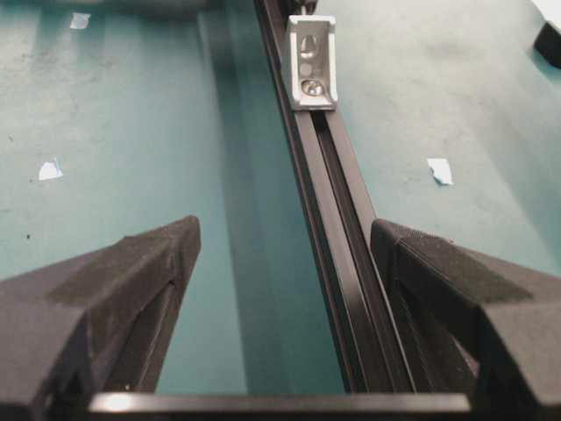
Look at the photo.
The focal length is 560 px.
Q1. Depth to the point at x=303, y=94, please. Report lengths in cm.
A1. 23.1cm

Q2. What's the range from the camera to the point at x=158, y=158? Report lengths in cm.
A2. 25.2cm

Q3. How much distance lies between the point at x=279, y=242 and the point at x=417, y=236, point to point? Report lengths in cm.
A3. 9.6cm

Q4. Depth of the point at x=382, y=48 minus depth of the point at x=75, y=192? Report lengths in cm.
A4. 11.0cm

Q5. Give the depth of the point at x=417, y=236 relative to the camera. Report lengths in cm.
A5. 13.7cm

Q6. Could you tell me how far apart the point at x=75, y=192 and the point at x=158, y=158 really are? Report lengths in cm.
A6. 4.0cm

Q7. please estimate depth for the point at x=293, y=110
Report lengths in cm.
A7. 22.8cm

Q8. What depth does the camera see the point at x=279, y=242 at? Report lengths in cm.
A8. 22.7cm

